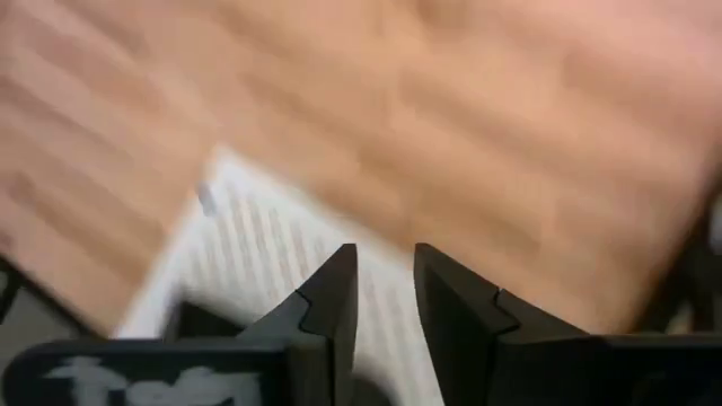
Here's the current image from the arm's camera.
From where the picture was taken, the surface at (654, 218) is about 31.0 centimetres away.
The camera is separated from the surface at (481, 35) by 34.7 centimetres.
The surface at (524, 255) sits 33.0 centimetres from the camera.
The surface at (153, 71) is at a depth of 41.8 centimetres.
The depth of the surface at (548, 60) is 33.3 centimetres.
The depth at the surface at (565, 199) is 32.5 centimetres.
The surface at (625, 21) has a depth from the camera of 32.1 centimetres.
